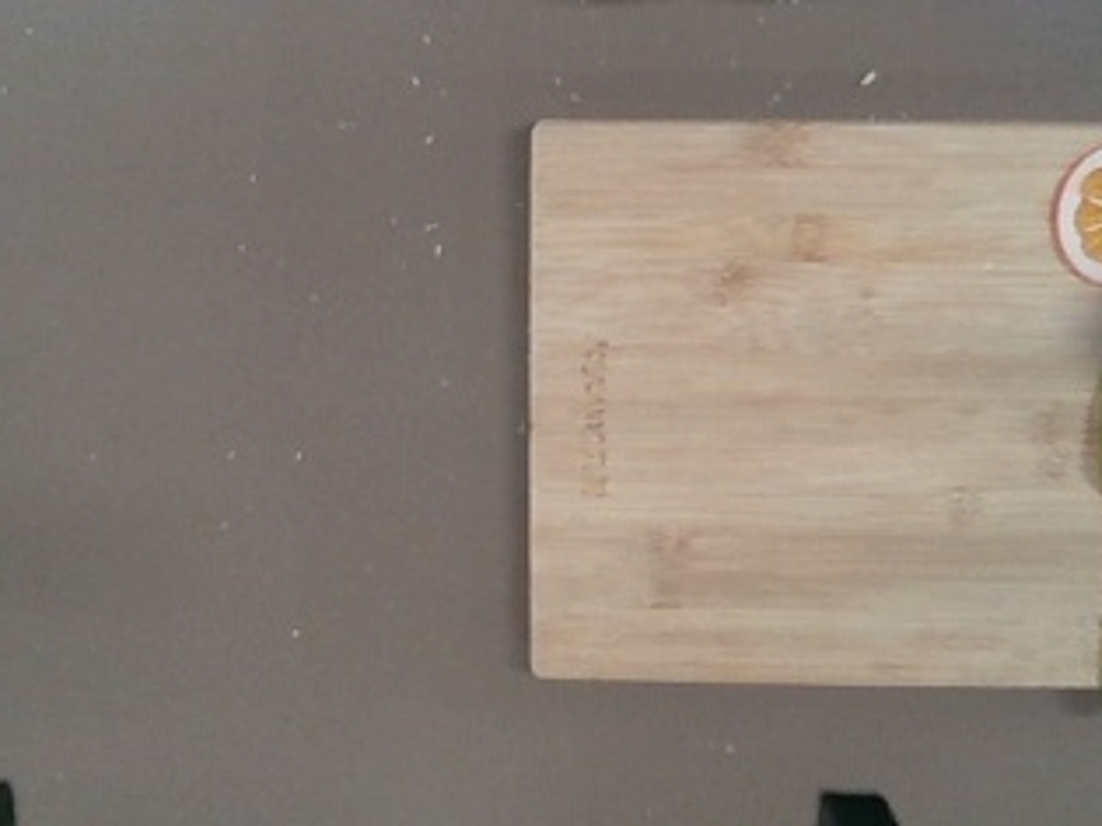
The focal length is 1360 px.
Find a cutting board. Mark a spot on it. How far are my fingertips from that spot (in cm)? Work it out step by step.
Where the fingertips would meet: pixel (430, 824), depth ≈ 16.4 cm
Cutting board: pixel (816, 362), depth ≈ 54.7 cm
Ahead = object depth − fingertip depth = 54.7 − 16.4 = 38.3 cm
Right of the fingertips ≈ 13.1 cm
Down from the fingertips ≈ -4.7 cm
Straight-line distance = √(ahead² + right² + down²) = √(38.3² + 13.1² + (-4.7)²) = 40.8 cm
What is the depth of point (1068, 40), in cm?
52.7
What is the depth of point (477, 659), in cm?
59.9
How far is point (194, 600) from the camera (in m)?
0.600
